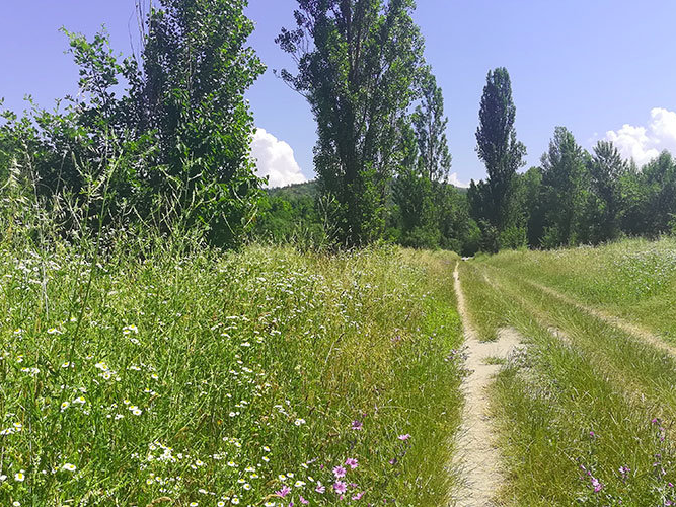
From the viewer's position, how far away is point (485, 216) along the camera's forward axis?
120 ft

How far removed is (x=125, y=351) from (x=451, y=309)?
23.6 feet

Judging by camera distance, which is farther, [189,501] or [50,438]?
[189,501]

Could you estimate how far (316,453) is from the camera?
99.0 inches

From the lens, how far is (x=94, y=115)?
6.34 m

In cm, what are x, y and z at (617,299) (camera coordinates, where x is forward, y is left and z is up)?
(836, -603, -99)

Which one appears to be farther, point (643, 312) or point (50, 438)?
point (643, 312)

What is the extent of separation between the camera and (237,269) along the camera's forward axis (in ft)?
12.8

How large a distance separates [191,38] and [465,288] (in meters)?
9.72

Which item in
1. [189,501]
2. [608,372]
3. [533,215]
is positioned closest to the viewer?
[189,501]

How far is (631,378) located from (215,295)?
403 centimetres

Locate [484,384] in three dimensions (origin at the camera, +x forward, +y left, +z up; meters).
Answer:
(4.32, -1.62, -1.44)

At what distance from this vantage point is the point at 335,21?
12.6m

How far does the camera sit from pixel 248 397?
8.94ft

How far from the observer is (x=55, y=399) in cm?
157

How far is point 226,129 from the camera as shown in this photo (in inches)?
263

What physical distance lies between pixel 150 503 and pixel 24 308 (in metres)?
1.28

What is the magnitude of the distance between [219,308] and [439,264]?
55.3 feet

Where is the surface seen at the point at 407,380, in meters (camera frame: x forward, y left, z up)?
(3.81, -0.68, -1.22)

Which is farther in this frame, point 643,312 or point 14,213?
point 643,312

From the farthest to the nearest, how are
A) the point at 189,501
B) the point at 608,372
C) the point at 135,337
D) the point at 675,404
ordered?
1. the point at 608,372
2. the point at 675,404
3. the point at 135,337
4. the point at 189,501

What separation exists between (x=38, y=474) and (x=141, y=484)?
366mm

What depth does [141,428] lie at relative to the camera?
6.21 feet
